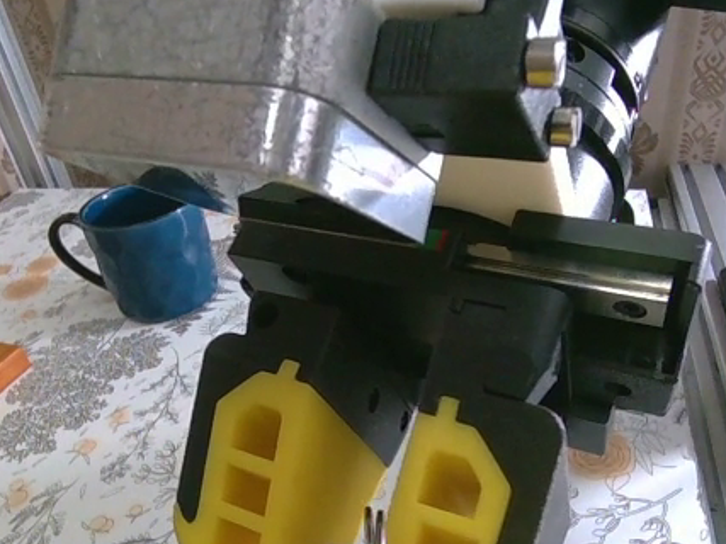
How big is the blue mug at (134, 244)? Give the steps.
Actual size ≈ 11.3 cm
Opposite edges: (107, 190), (171, 318)
Size in pixels = √((171 − 107)² + (318 − 190)²) = 143 px
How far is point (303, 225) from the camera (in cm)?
14.2
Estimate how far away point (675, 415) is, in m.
0.377
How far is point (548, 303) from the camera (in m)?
0.117
